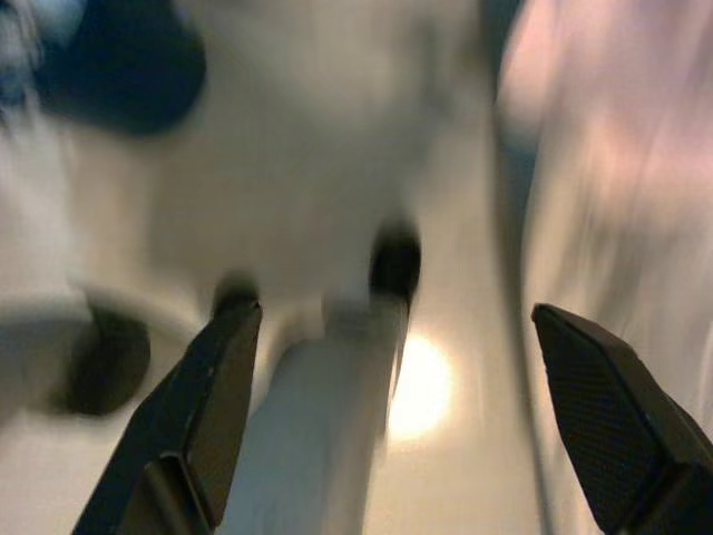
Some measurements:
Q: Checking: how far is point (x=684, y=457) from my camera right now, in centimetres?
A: In camera coordinates, point (x=684, y=457) has a depth of 6.5 cm.
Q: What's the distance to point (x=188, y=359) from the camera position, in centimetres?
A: Point (x=188, y=359) sits 8.3 cm from the camera.
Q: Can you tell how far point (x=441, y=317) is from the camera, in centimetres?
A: In camera coordinates, point (x=441, y=317) has a depth of 61.1 cm.
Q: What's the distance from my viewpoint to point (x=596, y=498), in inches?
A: From where the picture was taken, point (x=596, y=498) is about 3.3 in away.
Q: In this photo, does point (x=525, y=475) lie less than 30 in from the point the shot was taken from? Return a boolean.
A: True
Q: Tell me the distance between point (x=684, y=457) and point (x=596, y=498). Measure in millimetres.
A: A string stretched from point (x=684, y=457) to point (x=596, y=498) would measure 24 mm.
